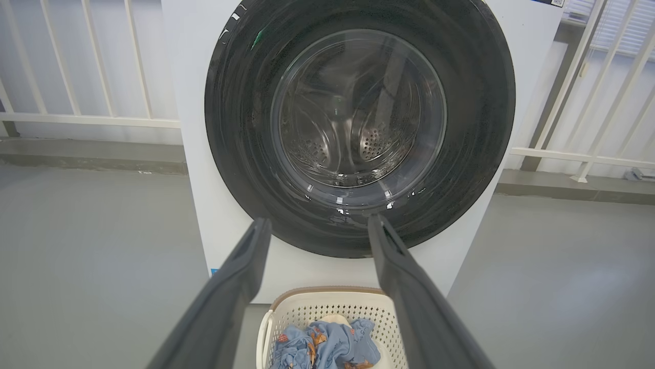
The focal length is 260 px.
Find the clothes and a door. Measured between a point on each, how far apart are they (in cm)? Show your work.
Clothes: at (327, 348), depth ~ 41.8 cm
Door: at (240, 128), depth ~ 38.9 cm
Gap in the image plane ~ 38.1 cm
Depth gap = 41.8 - 38.9 = 2.9 cm
Total distance = sqrt(gap in the image plane**2 + depth gap**2) = sqrt(38.1**2 + 2.9**2) = 38.2 cm
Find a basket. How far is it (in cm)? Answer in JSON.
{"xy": [327, 307], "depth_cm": 52.3}
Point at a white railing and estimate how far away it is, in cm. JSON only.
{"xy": [76, 120], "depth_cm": 105.7}
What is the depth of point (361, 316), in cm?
53.2
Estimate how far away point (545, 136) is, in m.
1.166
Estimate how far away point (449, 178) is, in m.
0.422
